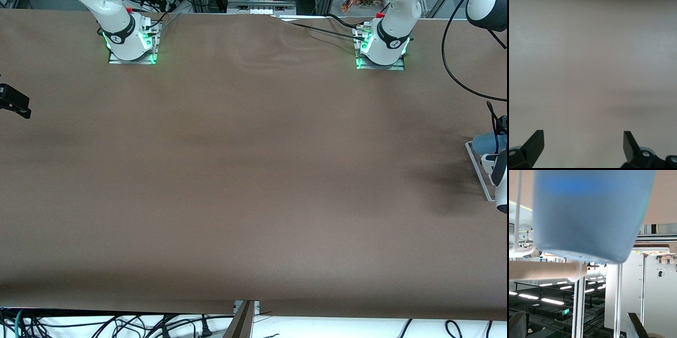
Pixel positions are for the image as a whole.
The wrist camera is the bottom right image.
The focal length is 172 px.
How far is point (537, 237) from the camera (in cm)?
10.6
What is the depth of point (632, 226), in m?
0.105
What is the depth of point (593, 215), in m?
0.096
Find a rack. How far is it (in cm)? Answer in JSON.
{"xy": [512, 269], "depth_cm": 12.1}
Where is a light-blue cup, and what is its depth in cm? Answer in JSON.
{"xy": [593, 200], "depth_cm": 9.6}
